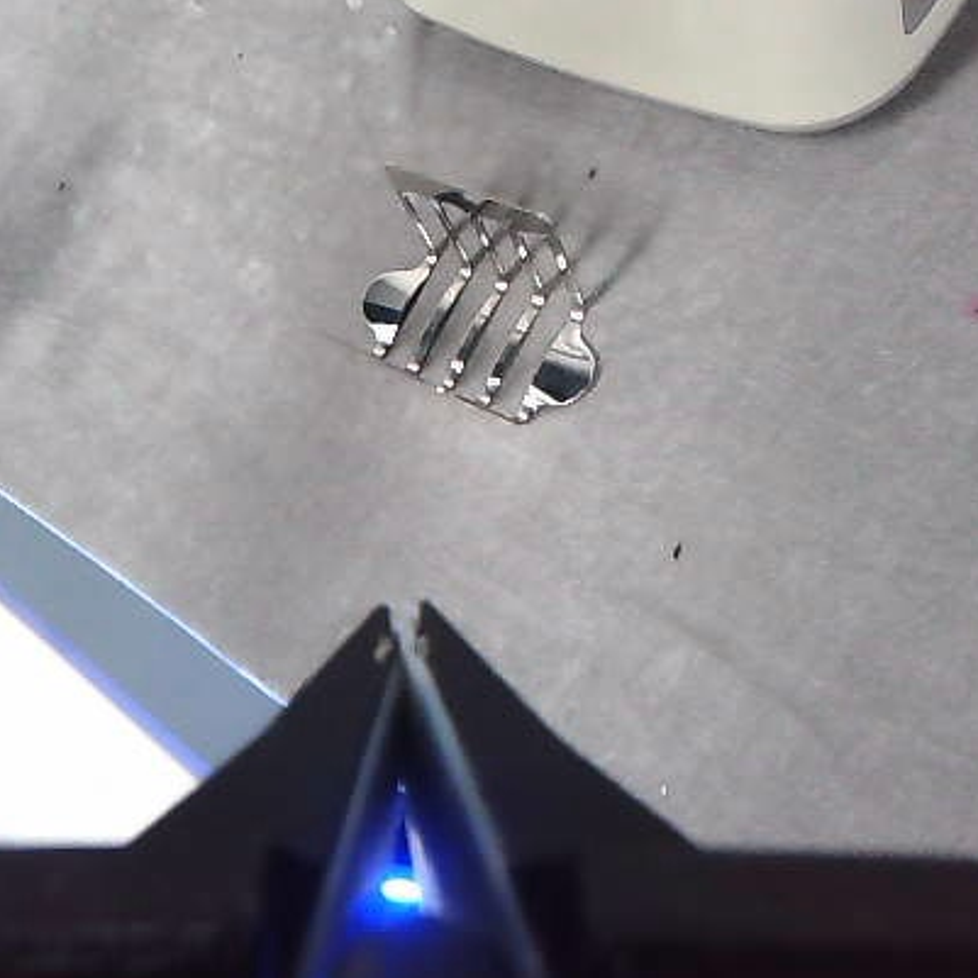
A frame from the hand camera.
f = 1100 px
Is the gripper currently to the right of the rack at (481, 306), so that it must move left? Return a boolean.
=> false
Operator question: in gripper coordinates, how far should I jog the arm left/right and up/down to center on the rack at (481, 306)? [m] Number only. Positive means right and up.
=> (0.03, -0.05)
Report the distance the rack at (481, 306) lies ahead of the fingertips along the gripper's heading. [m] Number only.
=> 0.35
